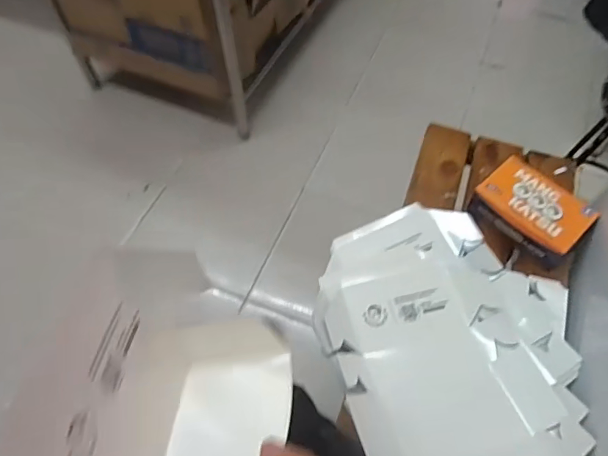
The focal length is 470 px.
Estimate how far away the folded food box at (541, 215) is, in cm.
82.4
